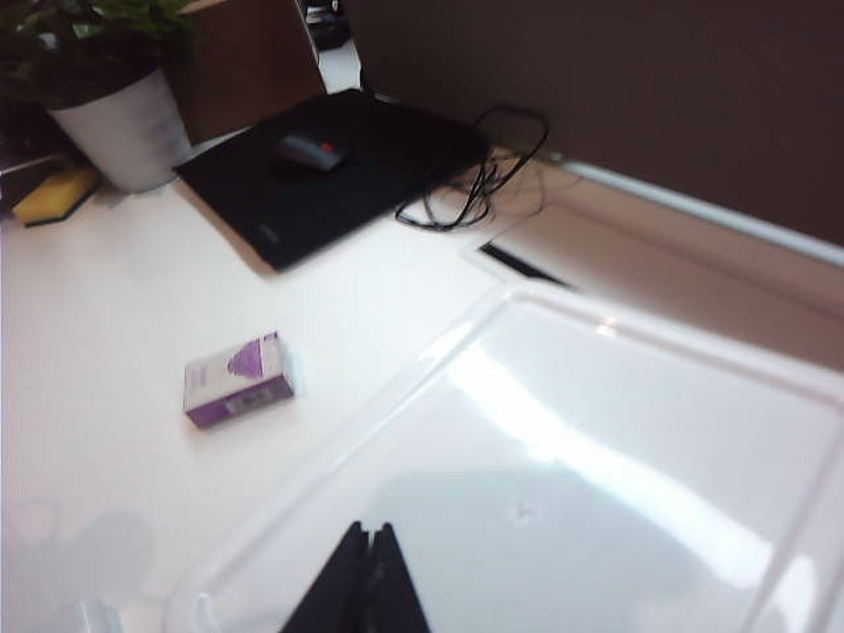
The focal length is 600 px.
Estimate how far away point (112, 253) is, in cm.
71.9
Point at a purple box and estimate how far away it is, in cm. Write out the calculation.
Location: (241, 379)
Edges: (184, 398), (289, 362)
Apparent size = √((289 - 184)² + (398 - 362)²) = 111 px
True size ≈ 7.8 cm
Depth = focal length × true size / apparent size = 600 × 7.8 / 111 = 42.2 cm
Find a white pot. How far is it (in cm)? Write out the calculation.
Location: (129, 131)
Edges: (108, 96), (144, 190)
Apparent size = √((144 - 108)² + (190 - 96)²) = 101 px
True size ≈ 13.3 cm
Depth = focal length × true size / apparent size = 600 × 13.3 / 101 = 79.0 cm
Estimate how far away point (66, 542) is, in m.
0.399
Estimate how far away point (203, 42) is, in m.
0.857
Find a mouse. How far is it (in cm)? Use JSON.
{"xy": [297, 148], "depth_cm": 70.8}
